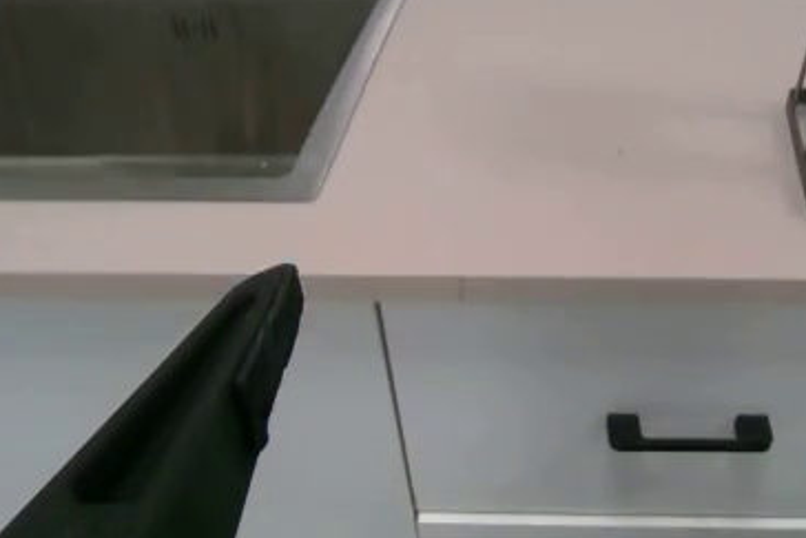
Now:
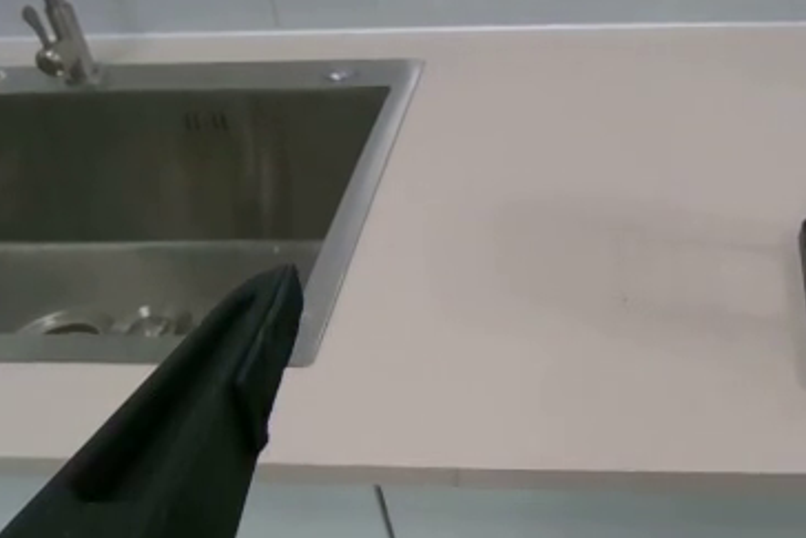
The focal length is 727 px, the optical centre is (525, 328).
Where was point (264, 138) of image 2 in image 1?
[253, 45]
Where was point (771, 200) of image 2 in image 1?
[757, 78]
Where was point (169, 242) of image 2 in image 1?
[154, 156]
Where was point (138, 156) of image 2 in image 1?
[124, 63]
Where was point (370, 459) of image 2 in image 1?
[373, 271]
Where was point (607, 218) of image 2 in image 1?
[599, 90]
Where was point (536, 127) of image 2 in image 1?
[527, 22]
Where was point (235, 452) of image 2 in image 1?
on the gripper
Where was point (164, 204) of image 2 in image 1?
[150, 116]
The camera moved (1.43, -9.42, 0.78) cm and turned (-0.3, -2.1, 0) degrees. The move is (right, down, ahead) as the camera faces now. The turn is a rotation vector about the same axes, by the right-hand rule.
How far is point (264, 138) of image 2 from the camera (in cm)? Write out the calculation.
In image 1: (253, 45)
Lens distortion: small
Corrected for the turn = (253, 45) rotated by (0.3, 2.1, 0) degrees = (282, 44)
Shift in y = 44 − 138 = -94 px
Pixels from centre = 44 − 328 = -284 px
Depth = (focal length × move down − pixels from centre × move ahead) / shift = (727 × (-9.42) − (-284) × 0.78) / (-94) = (-6848.34 − (-221.52)) / (-94) = -6626.82 / (-94) = 70.5 cm
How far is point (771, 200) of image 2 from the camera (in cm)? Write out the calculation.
In image 1: (757, 78)
Lens distortion: small
Corrected for the turn = (757, 78) rotated by (0.3, 2.1, 0) degrees = (787, 71)
Shift in y = 71 − 200 = -129 px
Pixels from centre = 71 − 328 = -257 px
Depth = (focal length × move down − pixels from centre × move ahead) / shift = (727 × (-9.42) − (-257) × 0.78) / (-129) = (-6848.34 − (-200.46)) / (-129) = -6647.88 / (-129) = 51.5 cm
